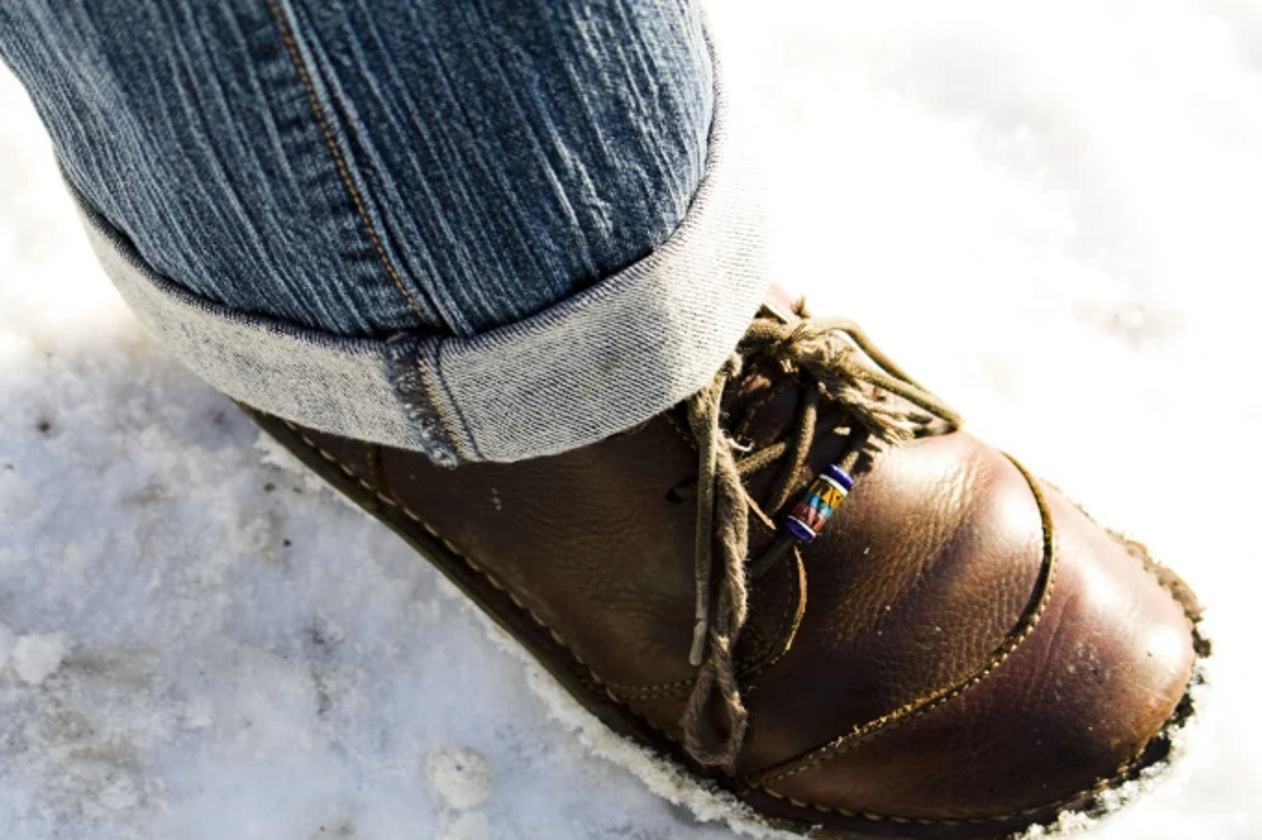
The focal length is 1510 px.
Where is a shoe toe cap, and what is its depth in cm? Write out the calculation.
Location: (1031, 704)
Endpoints: (835, 815), (1187, 592)
Span in pixels = √((1187 - 835)² + (815 - 592)²) = 417 px
Physical span ≈ 10.1 cm
Distance from the camera = focal length · physical span / span in pixels = 1510 · 10.1 / 417 = 36.6 cm
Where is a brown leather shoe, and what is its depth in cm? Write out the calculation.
Location: (813, 594)
Endpoints: (258, 417), (1190, 705)
Span in pixels = √((1190 - 258)² + (705 - 417)²) = 975 px
Physical span ≈ 23.5 cm
Distance from the camera = focal length · physical span / span in pixels = 1510 · 23.5 / 975 = 36.4 cm
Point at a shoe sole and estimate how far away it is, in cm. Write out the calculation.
Location: (717, 783)
Endpoints: (243, 406), (1109, 813)
Span in pixels = √((1109 - 243)² + (813 - 406)²) = 957 px
Physical span ≈ 24.3 cm
Distance from the camera = focal length · physical span / span in pixels = 1510 · 24.3 / 957 = 38.3 cm
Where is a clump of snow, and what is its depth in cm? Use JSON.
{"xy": [21, 654], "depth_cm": 39.1}
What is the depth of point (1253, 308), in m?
0.472
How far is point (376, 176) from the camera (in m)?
0.277
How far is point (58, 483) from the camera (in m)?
0.409
